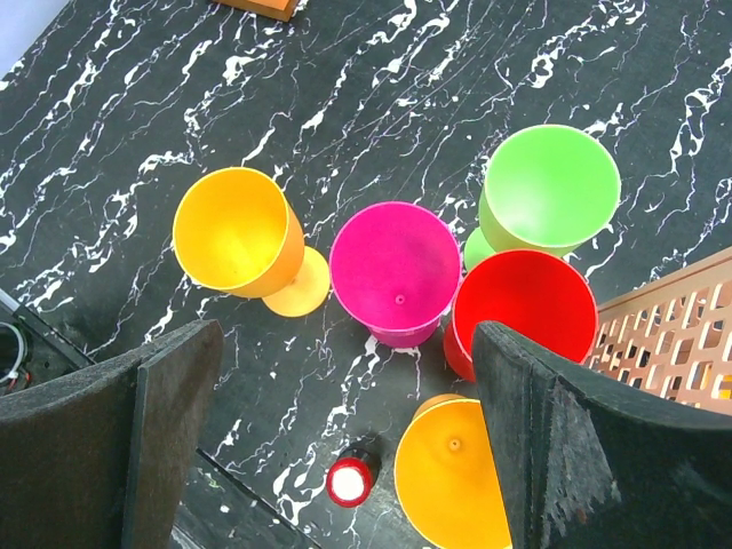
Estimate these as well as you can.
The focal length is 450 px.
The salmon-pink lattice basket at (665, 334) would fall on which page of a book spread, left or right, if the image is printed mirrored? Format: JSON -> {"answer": "left"}
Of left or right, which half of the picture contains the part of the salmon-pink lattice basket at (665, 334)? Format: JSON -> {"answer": "right"}
